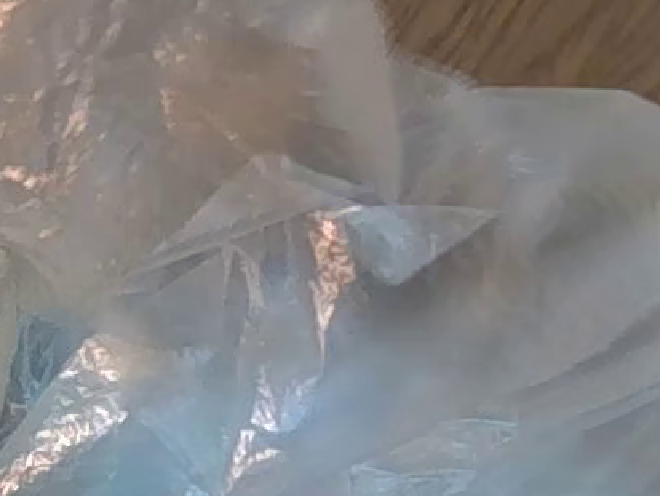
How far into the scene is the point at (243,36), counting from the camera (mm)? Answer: 423mm
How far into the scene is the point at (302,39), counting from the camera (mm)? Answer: 430mm
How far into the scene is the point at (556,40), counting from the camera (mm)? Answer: 438mm
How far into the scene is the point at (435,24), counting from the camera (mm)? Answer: 445mm
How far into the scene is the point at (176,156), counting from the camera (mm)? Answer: 393mm
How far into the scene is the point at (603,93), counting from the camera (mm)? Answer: 435mm
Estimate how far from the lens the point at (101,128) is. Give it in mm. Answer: 428mm
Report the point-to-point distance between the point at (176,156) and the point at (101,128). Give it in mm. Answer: 52mm
